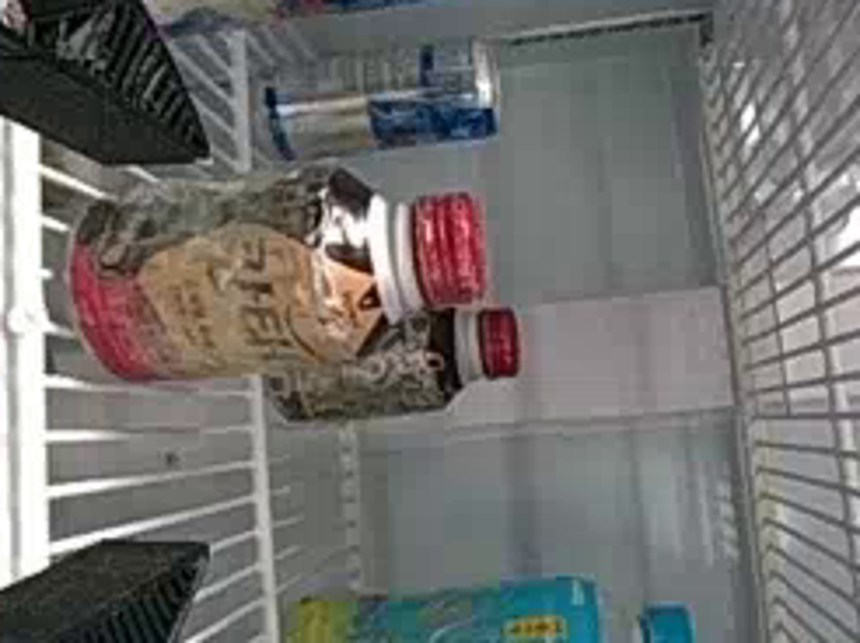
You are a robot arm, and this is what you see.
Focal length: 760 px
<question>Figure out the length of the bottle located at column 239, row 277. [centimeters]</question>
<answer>It comes to about 12.6 centimeters.</answer>
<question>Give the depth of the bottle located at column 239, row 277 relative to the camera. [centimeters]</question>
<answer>It's 22.5 centimeters away.</answer>
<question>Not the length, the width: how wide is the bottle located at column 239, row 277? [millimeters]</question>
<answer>62 millimeters or so.</answer>
